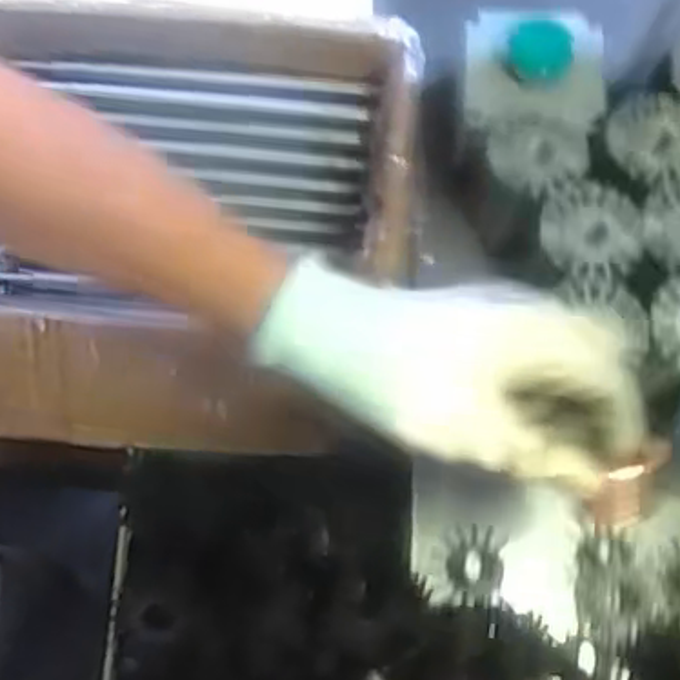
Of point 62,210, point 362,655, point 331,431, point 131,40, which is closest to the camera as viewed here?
point 62,210

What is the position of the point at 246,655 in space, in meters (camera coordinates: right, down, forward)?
(-0.050, 0.168, 0.544)

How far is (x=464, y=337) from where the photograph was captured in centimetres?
40.1

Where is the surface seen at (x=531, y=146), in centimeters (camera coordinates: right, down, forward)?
(10.4, -10.5, 55.2)

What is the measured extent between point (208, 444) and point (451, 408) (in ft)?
0.740

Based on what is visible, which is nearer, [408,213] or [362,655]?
[362,655]

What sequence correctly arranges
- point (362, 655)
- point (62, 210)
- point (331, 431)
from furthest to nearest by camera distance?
1. point (331, 431)
2. point (362, 655)
3. point (62, 210)

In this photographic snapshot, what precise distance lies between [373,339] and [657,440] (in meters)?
0.130

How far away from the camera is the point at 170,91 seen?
662mm

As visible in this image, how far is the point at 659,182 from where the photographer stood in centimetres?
54.1

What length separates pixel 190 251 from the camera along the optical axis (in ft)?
1.331

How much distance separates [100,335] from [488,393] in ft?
0.873

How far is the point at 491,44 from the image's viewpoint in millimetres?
595

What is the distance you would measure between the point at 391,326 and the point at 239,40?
1.040 feet

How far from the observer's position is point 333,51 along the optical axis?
0.646 metres

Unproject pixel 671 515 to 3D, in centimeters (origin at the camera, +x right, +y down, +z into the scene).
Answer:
(18.6, 9.8, 57.2)

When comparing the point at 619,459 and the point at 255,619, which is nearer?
the point at 619,459

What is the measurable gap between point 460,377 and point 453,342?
14 millimetres

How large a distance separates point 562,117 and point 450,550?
0.245m

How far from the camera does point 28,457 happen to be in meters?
0.998

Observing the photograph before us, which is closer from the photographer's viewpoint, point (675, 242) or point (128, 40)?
point (675, 242)

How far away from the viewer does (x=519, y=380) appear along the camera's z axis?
1.317 ft

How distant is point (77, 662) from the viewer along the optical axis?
1141 millimetres
